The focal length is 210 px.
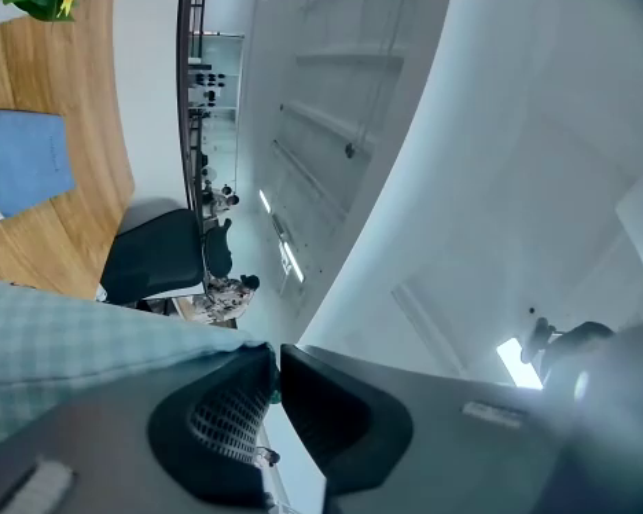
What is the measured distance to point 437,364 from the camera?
2617 mm

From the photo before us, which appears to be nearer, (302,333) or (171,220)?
(171,220)

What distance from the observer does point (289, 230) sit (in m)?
5.384

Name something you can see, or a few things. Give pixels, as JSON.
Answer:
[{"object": "checked cloth", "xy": [43, 353]}]

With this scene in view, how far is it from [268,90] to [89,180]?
5751 mm

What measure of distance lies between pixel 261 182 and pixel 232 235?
6.656ft

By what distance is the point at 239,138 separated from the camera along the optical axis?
4955mm

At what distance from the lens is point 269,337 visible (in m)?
4.312

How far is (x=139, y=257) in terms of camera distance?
68.4 centimetres

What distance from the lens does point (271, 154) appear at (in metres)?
5.609

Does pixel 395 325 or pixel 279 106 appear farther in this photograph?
pixel 279 106

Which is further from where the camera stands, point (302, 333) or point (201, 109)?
point (201, 109)

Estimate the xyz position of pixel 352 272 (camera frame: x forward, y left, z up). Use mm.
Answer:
(2132, -314, -160)

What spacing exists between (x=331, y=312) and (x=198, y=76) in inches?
243.54

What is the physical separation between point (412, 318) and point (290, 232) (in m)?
3.547

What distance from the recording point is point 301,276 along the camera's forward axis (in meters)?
4.545

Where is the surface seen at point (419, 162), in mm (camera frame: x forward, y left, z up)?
(1407, -737, 663)

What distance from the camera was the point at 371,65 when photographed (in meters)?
2.459
